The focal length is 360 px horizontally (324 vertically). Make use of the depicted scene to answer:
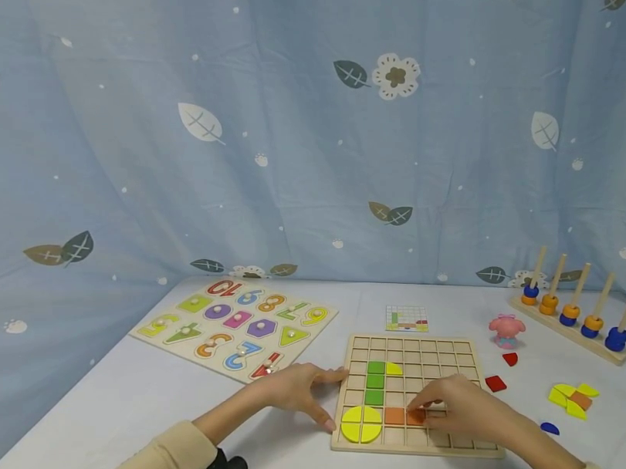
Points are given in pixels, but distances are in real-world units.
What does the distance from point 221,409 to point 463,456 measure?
0.297 m

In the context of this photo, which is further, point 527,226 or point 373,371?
point 527,226

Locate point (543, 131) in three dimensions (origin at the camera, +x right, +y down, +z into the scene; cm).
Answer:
(41.0, -20.6, 57.8)

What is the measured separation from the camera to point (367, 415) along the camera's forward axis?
0.482 meters

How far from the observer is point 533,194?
25.02 inches

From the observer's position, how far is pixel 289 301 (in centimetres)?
75.0

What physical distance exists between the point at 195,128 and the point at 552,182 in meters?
0.668

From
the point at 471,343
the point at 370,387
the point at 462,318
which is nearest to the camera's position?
the point at 370,387

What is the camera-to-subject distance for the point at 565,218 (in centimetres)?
67.3

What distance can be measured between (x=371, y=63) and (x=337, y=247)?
394mm

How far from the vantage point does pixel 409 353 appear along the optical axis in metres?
0.582

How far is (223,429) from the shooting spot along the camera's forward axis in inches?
15.94

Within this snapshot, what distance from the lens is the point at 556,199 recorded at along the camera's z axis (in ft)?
2.075

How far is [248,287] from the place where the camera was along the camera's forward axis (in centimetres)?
80.4

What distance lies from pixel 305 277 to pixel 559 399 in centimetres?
54.7

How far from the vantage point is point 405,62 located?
0.577 m

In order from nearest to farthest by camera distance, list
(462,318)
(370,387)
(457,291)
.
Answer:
(370,387) → (462,318) → (457,291)

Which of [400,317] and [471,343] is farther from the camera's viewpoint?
[400,317]

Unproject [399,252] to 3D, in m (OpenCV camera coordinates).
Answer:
(0.184, 0.044, 0.749)

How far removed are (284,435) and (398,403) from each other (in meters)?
0.157

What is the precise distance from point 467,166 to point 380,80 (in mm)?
235

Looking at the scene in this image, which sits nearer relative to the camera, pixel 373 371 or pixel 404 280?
pixel 373 371

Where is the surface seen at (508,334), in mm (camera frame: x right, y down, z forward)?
(338, 196, 573)
